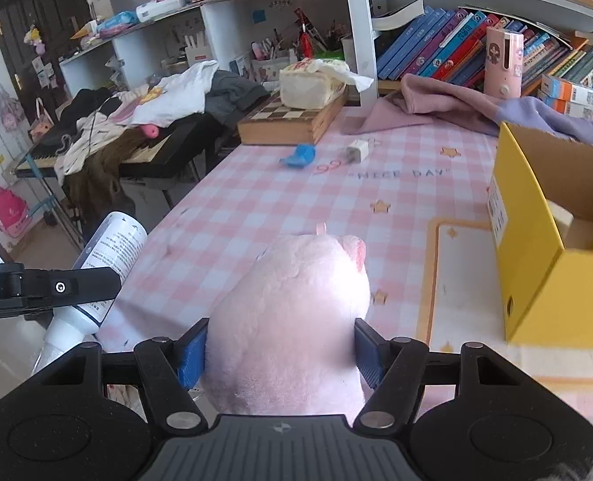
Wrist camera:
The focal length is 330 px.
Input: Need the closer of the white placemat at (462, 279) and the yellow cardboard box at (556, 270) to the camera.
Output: The yellow cardboard box is in front.
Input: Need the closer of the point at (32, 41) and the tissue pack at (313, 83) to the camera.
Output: The tissue pack at (313, 83) is in front.
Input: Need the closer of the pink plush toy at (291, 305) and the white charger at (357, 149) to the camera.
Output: The pink plush toy is in front.
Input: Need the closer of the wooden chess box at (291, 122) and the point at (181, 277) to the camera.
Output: The point at (181, 277) is in front.
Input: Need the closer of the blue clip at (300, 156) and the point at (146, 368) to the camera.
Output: The point at (146, 368) is in front.
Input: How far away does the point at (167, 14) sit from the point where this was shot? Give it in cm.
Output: It's 73 cm away.
